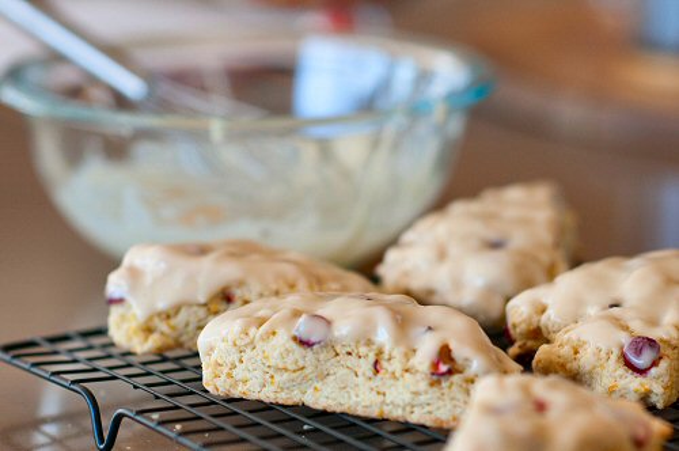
> How far is the tan icing topping seen at (367, 326) from where the picture was taken?
51.7 centimeters
> The scone seen at (351, 356) — depth?
52.0 centimeters
